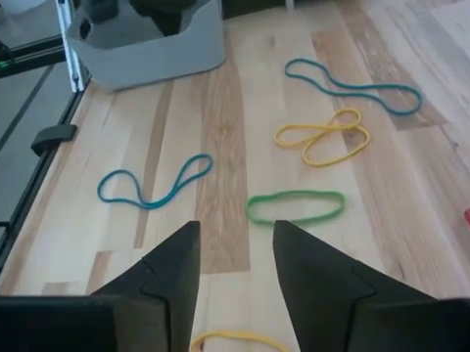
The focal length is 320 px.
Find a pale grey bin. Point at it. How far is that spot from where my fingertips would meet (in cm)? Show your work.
Where the fingertips would meet: pixel (239, 232), depth ≈ 10.9 cm
Pale grey bin: pixel (131, 57), depth ≈ 37.5 cm
Ahead = object depth − fingertip depth = 37.5 − 10.9 = 26.6 cm
Right of the fingertips ≈ -10.1 cm
Down from the fingertips ≈ -16.2 cm
Distance = √(ahead² + right² + down²) = √(26.6² + (-10.1)² + (-16.2)²) = 32.7 cm
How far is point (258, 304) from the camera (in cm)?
21.2
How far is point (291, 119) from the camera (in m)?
0.312
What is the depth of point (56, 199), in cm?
33.2
